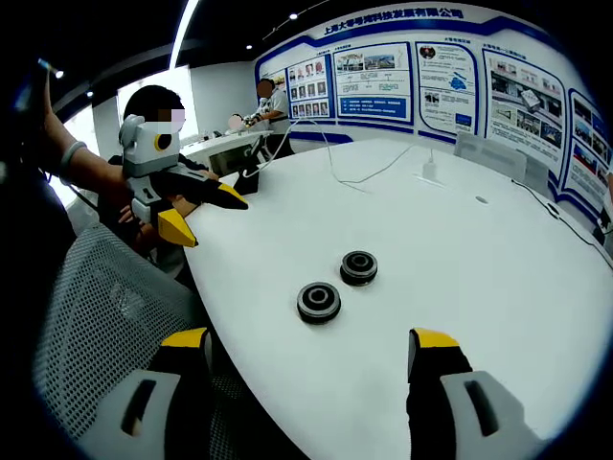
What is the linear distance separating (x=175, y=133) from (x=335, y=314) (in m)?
0.28

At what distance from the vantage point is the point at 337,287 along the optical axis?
0.737 feet

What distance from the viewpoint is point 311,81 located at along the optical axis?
2.54 m

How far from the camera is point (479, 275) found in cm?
20.4

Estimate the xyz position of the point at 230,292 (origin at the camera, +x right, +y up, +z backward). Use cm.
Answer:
(-9.6, -6.8, -22.5)

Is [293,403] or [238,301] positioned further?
[238,301]

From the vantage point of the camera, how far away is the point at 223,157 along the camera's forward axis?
86.97 inches

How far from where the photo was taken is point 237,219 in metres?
0.37

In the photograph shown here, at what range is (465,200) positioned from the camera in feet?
1.26

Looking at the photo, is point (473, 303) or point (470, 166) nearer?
point (473, 303)

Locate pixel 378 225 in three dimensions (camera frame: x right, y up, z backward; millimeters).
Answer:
(113, 18, -320)

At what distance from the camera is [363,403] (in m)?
0.12

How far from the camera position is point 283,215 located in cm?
37.1

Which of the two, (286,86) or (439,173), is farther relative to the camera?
(286,86)

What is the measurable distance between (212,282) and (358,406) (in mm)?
222

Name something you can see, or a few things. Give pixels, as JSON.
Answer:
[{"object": "mesh chair seat", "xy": [106, 316]}]

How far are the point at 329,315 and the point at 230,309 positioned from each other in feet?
0.36

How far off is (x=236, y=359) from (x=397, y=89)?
2.60 meters
